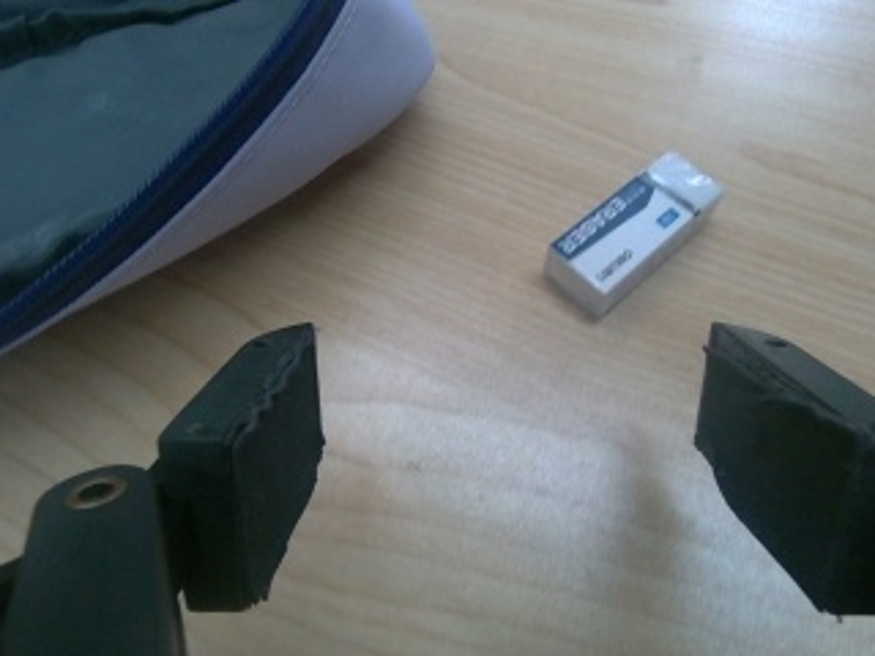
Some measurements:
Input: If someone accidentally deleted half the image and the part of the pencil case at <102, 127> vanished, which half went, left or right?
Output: Left.
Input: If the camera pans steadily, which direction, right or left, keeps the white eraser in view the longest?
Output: Right.
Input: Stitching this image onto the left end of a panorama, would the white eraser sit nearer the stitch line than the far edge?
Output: Yes.
